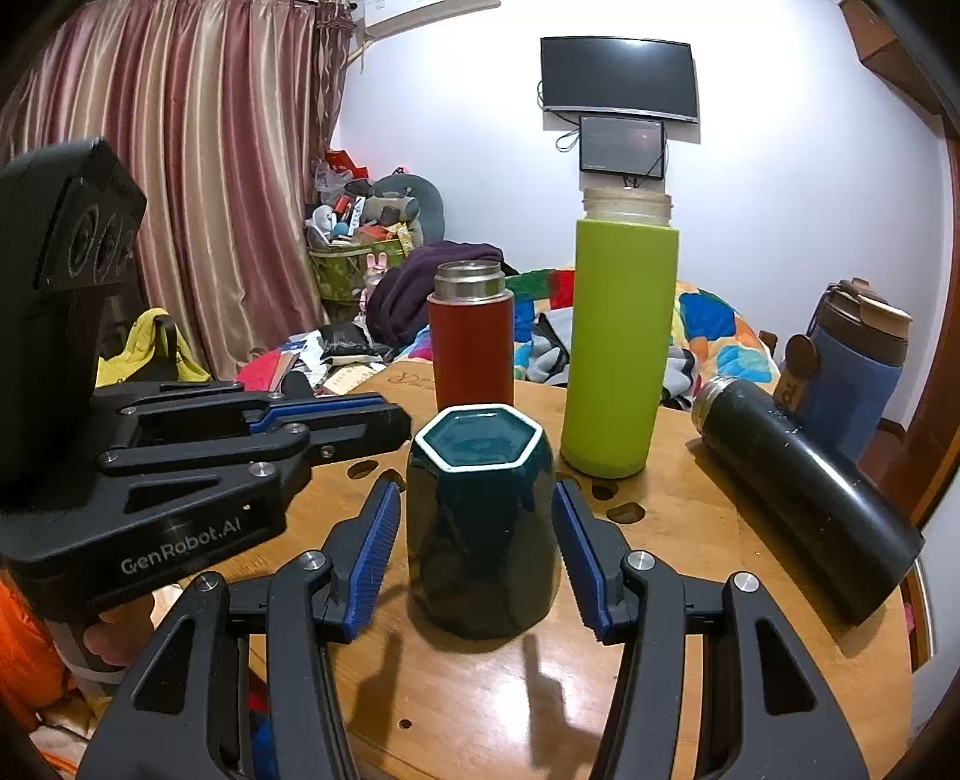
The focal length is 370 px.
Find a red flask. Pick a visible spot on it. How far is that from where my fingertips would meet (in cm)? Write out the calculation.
Where the fingertips would meet: at (474, 500), depth ~ 12.9 cm
Red flask: at (471, 343), depth ~ 24.5 cm
Ahead = object depth - fingertip depth = 24.5 - 12.9 = 11.6 cm
Right of the fingertips ~ -0.1 cm
Down from the fingertips ~ -7.3 cm
Distance = sqrt(ahead**2 + right**2 + down**2) = sqrt(11.6**2 + (-0.1)**2 + (-7.3)**2) = 13.7 cm
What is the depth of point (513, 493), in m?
0.12
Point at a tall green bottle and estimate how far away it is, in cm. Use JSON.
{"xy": [617, 343], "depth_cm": 19.7}
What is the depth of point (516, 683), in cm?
12.2
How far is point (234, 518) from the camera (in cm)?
7.3
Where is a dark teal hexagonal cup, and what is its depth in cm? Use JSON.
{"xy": [481, 528], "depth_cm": 11.8}
